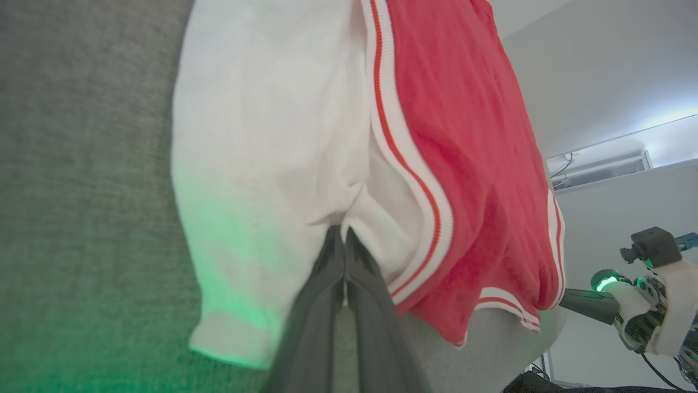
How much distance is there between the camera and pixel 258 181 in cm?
7.7

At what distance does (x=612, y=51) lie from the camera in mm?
710

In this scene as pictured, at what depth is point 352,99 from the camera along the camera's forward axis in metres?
0.108

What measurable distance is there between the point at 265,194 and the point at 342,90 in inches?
2.20

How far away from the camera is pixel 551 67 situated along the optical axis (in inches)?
30.33

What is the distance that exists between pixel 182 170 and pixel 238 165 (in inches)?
0.53

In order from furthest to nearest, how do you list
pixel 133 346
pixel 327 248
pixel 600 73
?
pixel 600 73 > pixel 327 248 > pixel 133 346

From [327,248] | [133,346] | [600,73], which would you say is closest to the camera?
[133,346]

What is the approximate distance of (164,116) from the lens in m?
0.067

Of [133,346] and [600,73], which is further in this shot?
[600,73]

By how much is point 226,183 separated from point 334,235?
3.6 cm

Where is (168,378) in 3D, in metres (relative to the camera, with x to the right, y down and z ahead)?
(-0.046, 0.043, 0.066)

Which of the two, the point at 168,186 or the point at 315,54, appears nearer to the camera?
the point at 168,186

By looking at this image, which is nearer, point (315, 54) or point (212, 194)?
point (212, 194)

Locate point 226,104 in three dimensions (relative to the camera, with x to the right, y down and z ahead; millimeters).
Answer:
(-35, -29, 75)

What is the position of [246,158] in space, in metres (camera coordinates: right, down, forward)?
(-0.029, -0.014, 0.076)

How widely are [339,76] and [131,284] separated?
96 mm

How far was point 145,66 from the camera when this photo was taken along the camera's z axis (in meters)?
0.066

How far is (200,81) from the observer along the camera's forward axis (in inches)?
2.85

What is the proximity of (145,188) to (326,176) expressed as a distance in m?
0.052

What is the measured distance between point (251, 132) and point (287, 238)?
0.033 m

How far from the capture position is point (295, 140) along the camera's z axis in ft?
0.289

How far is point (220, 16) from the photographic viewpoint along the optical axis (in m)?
0.078
